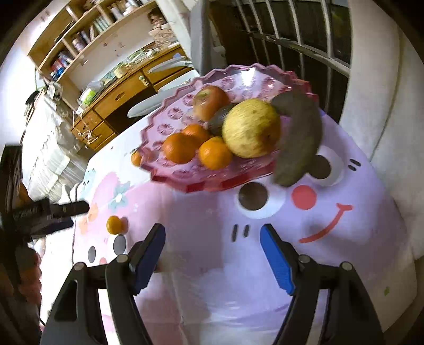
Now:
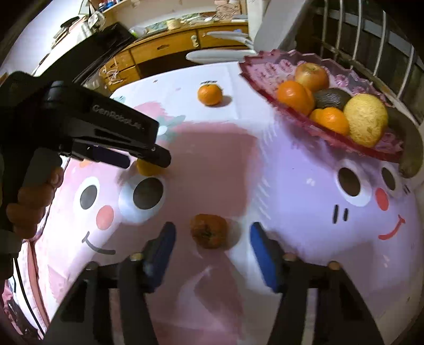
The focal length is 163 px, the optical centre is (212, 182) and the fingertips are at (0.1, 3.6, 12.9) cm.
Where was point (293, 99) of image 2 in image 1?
[171, 154]
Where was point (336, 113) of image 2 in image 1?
[211, 145]
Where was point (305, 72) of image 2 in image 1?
[200, 101]
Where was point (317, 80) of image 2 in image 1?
[210, 105]
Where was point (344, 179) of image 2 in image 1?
[246, 196]
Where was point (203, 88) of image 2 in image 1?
[132, 156]
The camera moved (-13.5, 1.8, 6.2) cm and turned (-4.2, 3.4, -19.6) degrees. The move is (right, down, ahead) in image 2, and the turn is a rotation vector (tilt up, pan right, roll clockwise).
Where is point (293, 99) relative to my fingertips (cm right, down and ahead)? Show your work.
Same point in image 1: (171, 154)
Lens distortion: too large to triangulate
Estimated depth ≈ 14.0 cm
Right of the camera ≈ 8.6 cm
Down from the camera ≈ -8.7 cm
Offset = (right, down, depth) - fingertips = (8.6, -8.7, 14.0) - (0.1, 3.6, 12.9) = (8.5, -12.3, 1.1) cm
Is that point where the fingertips would close? no
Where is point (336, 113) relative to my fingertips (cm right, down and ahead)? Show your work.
Same point in image 1: (211, 145)
Lens distortion: too large to triangulate
Estimated depth ≈ 12.8 cm
Right of the camera ≈ 13.8 cm
Down from the camera ≈ -7.7 cm
Offset = (right, down, depth) - fingertips = (13.8, -7.7, 12.8) - (0.1, 3.6, 12.9) = (13.7, -11.3, -0.1) cm
Is that point where the fingertips would close? no
